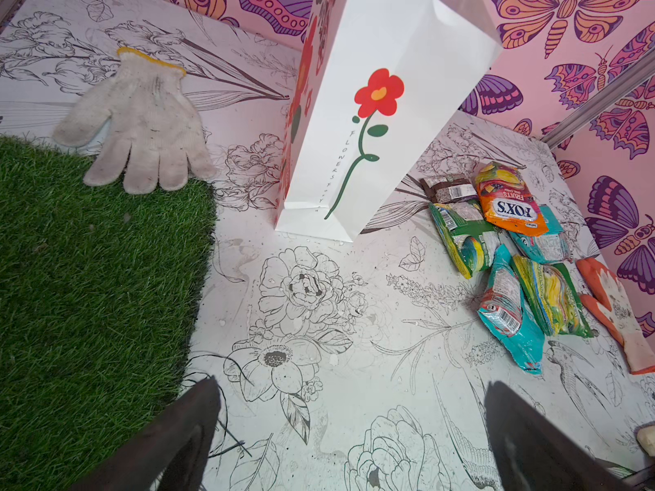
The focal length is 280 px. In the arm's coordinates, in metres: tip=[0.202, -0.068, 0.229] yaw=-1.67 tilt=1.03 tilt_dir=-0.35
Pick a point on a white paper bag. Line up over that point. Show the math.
White paper bag: at (394, 60)
Where the gripper would land: (259, 406)
Offset right in the picture ≈ 0.032 m
Offset up in the picture ≈ 0.192 m
Picture right, in the arm's axes = (cos(yaw), sin(yaw)) = (cos(-1.67), sin(-1.67)) = (-0.099, -0.995)
Picture up, in the arm's axes = (-sin(yaw), cos(yaw)) = (0.995, -0.099)
Move = offset right * picture right + offset up * picture up = 0.032 * (-0.099, -0.995) + 0.192 * (0.995, -0.099) = (0.188, -0.051) m
New position = tip + move = (0.202, -0.068) + (0.188, -0.051) = (0.390, -0.119) m
Distance to move = sqrt(0.188^2 + (-0.051)^2) = 0.195 m
Lined up to begin with (within 0.02 m)? 0.195 >= 0.02, so no
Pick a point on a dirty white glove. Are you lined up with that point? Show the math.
Dirty white glove: at (154, 138)
Where the gripper would land: (259, 406)
Offset right in the picture ≈ -0.164 m
Offset up in the picture ≈ 0.266 m
Picture right, in the arm's axes = (cos(yaw), sin(yaw)) = (cos(-1.67), sin(-1.67)) = (-0.099, -0.995)
Picture up, in the arm's axes = (-sin(yaw), cos(yaw)) = (0.995, -0.099)
Move = offset right * picture right + offset up * picture up = -0.164 * (-0.099, -0.995) + 0.266 * (0.995, -0.099) = (0.281, 0.137) m
New position = tip + move = (0.202, -0.068) + (0.281, 0.137) = (0.483, 0.069) m
Distance to move = sqrt(0.281^2 + 0.137^2) = 0.313 m
Lined up (within 0.02 m)? 0.313 >= 0.02, so no
